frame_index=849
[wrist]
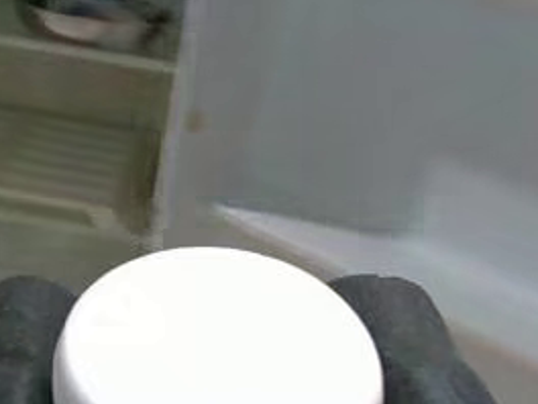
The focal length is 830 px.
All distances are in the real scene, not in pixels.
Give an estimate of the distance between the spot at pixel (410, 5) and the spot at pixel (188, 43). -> Approximately 137 millimetres
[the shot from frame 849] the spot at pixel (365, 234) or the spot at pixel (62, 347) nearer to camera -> The spot at pixel (62, 347)
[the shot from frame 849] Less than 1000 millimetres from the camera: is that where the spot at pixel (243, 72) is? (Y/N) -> Y
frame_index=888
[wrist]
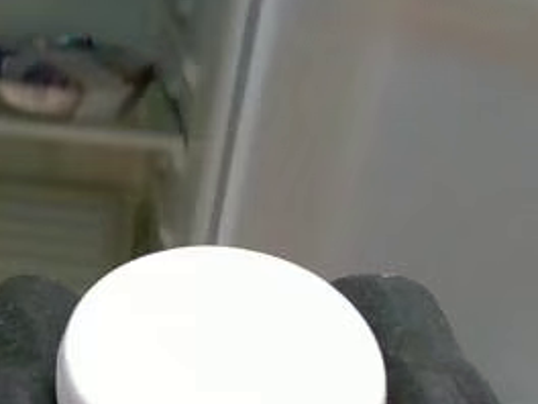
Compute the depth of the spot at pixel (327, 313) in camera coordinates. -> Approximately 76 millimetres
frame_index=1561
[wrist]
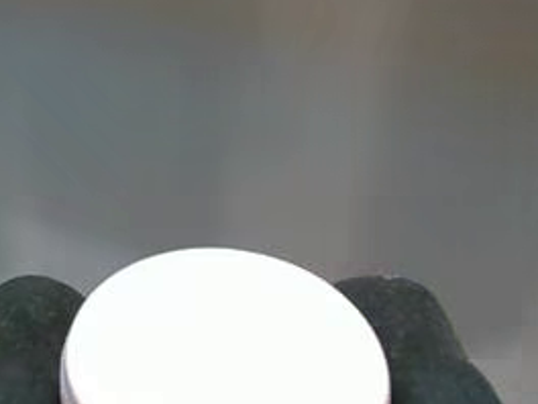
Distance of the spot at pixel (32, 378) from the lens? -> Approximately 68 millimetres
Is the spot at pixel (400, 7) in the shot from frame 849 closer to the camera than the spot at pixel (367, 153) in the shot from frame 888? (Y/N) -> N
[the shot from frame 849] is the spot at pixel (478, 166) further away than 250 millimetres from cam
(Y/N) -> Y
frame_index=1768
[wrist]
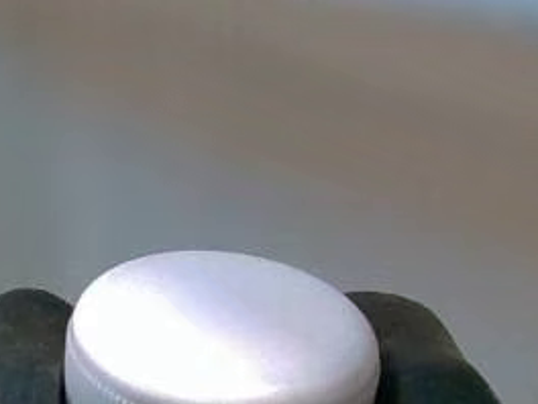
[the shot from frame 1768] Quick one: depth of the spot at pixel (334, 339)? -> Approximately 72 millimetres
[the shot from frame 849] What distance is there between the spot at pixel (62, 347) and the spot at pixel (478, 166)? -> Approximately 490 millimetres
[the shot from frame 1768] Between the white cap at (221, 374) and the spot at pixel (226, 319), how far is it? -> Approximately 8 millimetres
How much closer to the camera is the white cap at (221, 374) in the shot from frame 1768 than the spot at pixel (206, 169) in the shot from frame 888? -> 445 millimetres
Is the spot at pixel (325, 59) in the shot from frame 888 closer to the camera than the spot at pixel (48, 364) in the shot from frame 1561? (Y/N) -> N
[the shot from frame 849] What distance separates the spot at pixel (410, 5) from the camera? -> Approximately 511 millimetres
